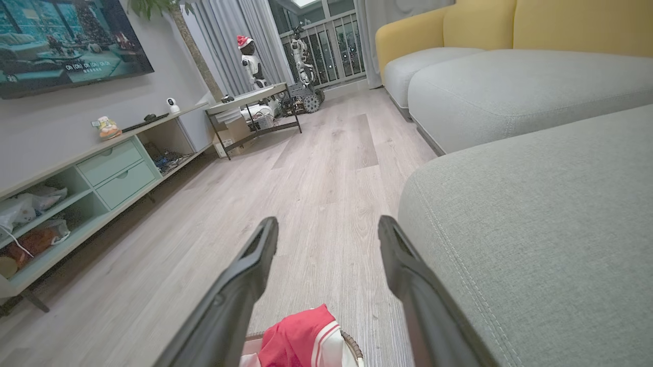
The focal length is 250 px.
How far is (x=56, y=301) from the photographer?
1.113m

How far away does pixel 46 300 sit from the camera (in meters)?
1.143

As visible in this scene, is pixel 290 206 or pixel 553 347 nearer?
pixel 553 347

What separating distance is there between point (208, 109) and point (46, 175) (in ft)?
3.911

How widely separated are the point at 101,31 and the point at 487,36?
2778 mm

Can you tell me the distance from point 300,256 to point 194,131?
69.75 inches

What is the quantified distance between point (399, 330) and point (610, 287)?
0.464 m

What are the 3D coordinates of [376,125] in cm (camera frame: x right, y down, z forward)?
(39.3, -45.3, 197.3)

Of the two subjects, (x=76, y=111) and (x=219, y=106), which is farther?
(x=219, y=106)

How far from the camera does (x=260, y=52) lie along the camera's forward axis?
3.432m

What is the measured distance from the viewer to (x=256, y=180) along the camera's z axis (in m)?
1.696

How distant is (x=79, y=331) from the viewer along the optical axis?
89.6 cm

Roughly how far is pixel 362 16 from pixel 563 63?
2.983 m

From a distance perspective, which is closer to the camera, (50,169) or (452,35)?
(50,169)

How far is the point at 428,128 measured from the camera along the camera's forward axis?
123.5 centimetres

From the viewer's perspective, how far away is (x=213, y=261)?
3.386 ft

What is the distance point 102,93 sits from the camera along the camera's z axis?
1849mm

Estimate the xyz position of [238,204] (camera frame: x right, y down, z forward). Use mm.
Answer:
(-495, 119, 1436)

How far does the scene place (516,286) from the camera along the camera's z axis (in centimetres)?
23.6

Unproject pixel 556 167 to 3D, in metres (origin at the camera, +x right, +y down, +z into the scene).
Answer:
(0.324, -0.023, 0.349)

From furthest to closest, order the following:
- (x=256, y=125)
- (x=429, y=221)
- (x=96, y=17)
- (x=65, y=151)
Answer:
(x=256, y=125) > (x=96, y=17) > (x=65, y=151) > (x=429, y=221)

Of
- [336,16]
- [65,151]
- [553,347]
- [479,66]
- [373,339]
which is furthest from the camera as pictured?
[336,16]

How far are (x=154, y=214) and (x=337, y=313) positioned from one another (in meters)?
1.574
